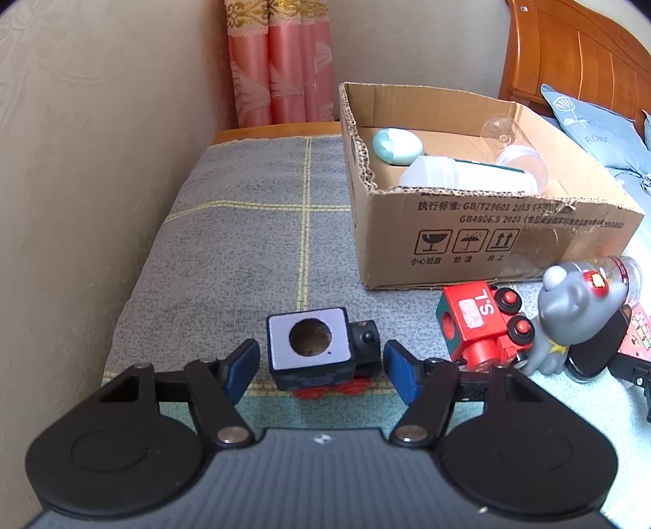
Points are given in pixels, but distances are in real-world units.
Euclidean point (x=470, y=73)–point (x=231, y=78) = 40.0 inches
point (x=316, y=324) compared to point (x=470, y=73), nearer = point (x=316, y=324)
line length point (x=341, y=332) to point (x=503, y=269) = 5.3 inches
